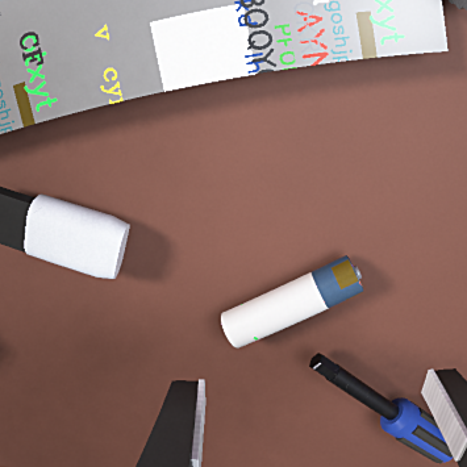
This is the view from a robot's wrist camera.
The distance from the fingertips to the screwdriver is 8.5 centimetres.
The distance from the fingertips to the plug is 9.3 centimetres.
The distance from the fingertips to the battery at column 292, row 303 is 3.9 centimetres.
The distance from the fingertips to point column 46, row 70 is 12.0 centimetres.
